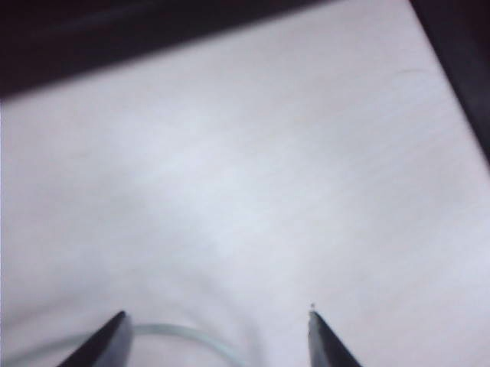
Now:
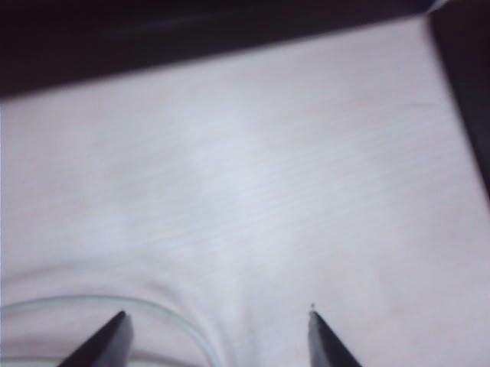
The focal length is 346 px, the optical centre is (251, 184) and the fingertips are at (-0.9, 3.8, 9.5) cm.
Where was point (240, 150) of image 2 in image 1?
[232, 145]
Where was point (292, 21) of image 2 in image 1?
out of view
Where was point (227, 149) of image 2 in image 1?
[218, 146]
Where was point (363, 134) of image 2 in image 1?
[357, 111]
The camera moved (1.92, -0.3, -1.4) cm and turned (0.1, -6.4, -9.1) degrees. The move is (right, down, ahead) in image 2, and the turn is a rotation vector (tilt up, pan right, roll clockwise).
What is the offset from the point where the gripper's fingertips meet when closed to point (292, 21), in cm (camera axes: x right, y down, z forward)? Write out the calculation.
Match in image 1: out of view, so can't triangulate
Depth by eye ~ 16.3 cm
Right of the camera = (x - centre x) * depth / focal length = (292 - 251) * 16.3 / 346 = 1.9 cm
Down from the camera = (y - centre y) * depth / focal length = (21 - 184) * 16.3 / 346 = -7.7 cm
Offset = (right, down, depth) - fingertips = (1.9, -7.7, 16.3) - (-0.9, 3.8, 9.5) = (2.8, -11.5, 6.8) cm
Would closing now pinch that exact spot? no
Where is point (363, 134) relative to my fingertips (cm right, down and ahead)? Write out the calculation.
Match in image 1: (357, 111)
Lens distortion: small
Corrected for the turn = (357, 111) rotated by (-0.1, 6.4, 9.1) degrees = (412, 130)
Parallax in x = 412 - 363 = 49 px
Pixels from centre = 412 - 251 = 161 px
Depth = (focal length * move right - pixels from centre * move ahead) / parallax = (346 * 1.92 - 161 * (-1.4)) / 49 = (664.32 - (-225.4)) / 49 = 889.72 / 49 = 18.2 cm
Right of the camera = (x - centre x) * depth / focal length = (363 - 251) * 18.2 / 346 = 5.9 cm
Down from the camera = (y - centre y) * depth / focal length = (134 - 184) * 18.2 / 346 = -2.6 cm
Offset = (right, down, depth) - fingertips = (5.9, -2.6, 18.2) - (-0.9, 3.8, 9.5) = (6.8, -6.4, 8.7) cm
Would closing now pinch that exact spot? no
